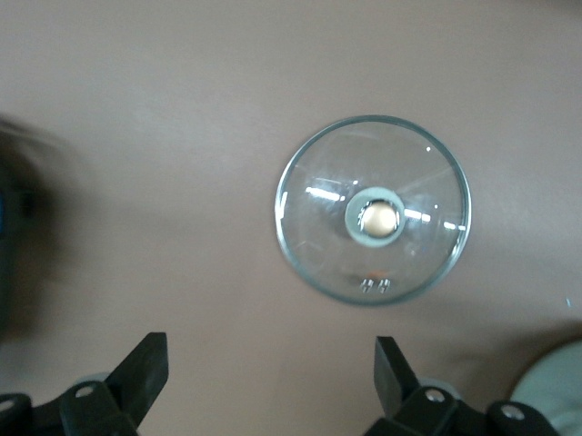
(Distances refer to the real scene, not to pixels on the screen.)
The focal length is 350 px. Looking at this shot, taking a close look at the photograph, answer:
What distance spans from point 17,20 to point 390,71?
18.63 inches

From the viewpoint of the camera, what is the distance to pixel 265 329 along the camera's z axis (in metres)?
0.47

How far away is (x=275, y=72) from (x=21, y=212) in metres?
0.37

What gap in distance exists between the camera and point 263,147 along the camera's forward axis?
1.455ft

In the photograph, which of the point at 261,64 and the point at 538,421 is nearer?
the point at 538,421

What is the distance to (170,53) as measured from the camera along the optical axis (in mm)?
438

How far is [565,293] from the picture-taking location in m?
0.44

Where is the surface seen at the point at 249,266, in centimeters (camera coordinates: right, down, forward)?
(-5.8, 5.9, 46.2)

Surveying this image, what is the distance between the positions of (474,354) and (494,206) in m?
0.19

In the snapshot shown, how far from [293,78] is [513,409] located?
0.41 m

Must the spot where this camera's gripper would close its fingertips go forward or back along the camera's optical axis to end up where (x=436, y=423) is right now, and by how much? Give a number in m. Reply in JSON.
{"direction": "back", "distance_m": 0.072}

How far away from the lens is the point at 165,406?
49.4cm

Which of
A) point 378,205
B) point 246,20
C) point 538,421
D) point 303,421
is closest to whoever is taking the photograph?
point 538,421

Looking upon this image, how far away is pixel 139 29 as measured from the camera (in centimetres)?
43.7

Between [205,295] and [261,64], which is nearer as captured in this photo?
[261,64]

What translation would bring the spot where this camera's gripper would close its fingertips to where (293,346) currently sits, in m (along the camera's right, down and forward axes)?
(0.010, 0.105, 0.306)

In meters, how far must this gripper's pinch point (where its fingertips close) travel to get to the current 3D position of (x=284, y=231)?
0.29

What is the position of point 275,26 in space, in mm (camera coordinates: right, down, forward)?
(-22, -238, 426)

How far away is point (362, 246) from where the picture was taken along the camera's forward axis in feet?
1.48

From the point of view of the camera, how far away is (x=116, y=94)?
44.8cm

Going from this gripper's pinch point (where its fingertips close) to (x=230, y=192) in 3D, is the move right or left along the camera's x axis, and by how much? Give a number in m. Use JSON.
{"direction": "left", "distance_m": 0.071}

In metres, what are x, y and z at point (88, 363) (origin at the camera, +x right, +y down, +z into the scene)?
(-0.291, 0.202, 0.495)

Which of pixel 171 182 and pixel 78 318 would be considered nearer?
pixel 171 182

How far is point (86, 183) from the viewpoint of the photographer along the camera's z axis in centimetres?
46.5

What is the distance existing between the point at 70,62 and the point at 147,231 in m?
0.24

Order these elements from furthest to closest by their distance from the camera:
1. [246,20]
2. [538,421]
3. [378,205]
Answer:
[246,20] → [378,205] → [538,421]

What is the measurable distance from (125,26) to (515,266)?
57.3 cm
